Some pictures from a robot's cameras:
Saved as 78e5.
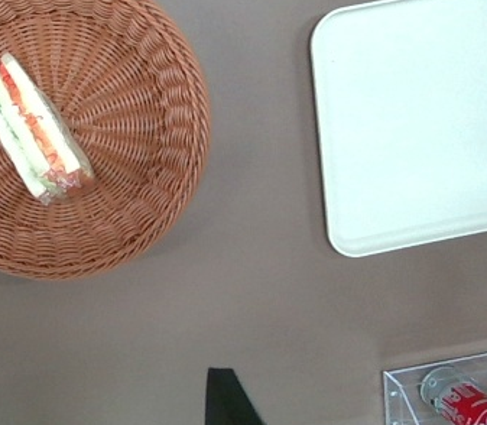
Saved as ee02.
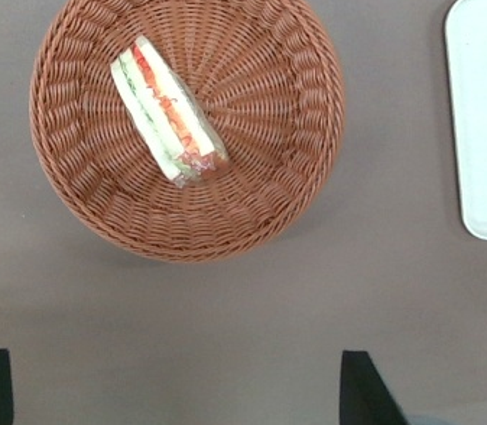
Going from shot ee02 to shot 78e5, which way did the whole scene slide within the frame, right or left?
left
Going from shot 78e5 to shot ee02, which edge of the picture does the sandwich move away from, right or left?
left
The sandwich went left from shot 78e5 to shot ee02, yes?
no
